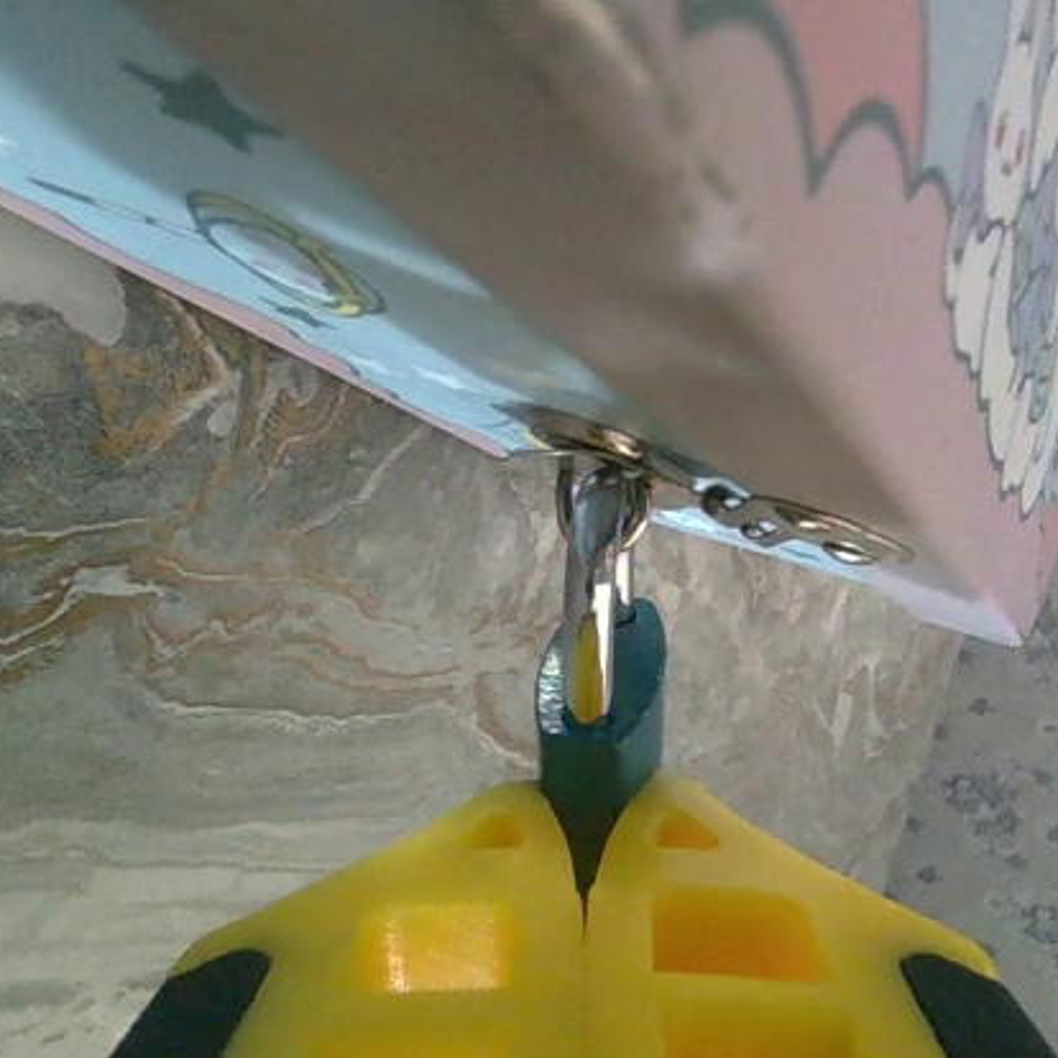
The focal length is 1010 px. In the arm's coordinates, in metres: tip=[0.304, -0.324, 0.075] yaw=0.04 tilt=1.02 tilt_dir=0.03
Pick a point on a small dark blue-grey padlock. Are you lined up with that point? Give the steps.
Small dark blue-grey padlock: pixel (601, 721)
Spot straight below the gripper: (178, 653)
Offset right in the image: about 0.001 m
Offset up in the image: about 0.015 m (measured parallel to the ground, though from here the point appears below the landing spot)
Image right, in the arm's axes = (cos(yaw), sin(yaw)) = (cos(0.04), sin(0.04)) = (0.999, 0.040)
Image up, in the arm's axes = (-sin(yaw), cos(yaw)) = (-0.040, 0.999)
Move = offset right * image right + offset up * image up = 0.001 * (0.999, 0.040) + 0.015 * (-0.040, 0.999) = (0.000, 0.015) m
Target = tip + move = (0.304, -0.324) + (0.000, 0.015) = (0.304, -0.309) m
Distance to move = sqrt(0.000^2 + 0.015^2) = 0.015 m
Lined up (within 0.02 m)? 0.015 < 0.02, so yes
